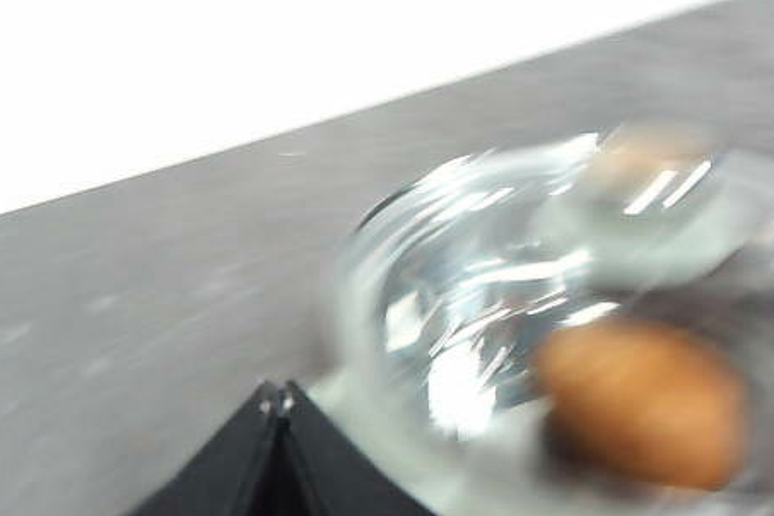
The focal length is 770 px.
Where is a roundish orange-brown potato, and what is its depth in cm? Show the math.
Pixel: (646, 398)
Edges: (629, 475), (648, 324)
Apparent span = √((648 − 629)² + (475 − 324)²) = 152 px
Actual span ≈ 6.2 cm
Distance from the camera = focal length × actual span ÷ apparent span = 770 × 6.2 ÷ 152 = 31.4 cm
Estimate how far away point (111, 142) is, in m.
0.755
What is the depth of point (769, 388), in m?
0.365
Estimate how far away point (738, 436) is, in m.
0.361
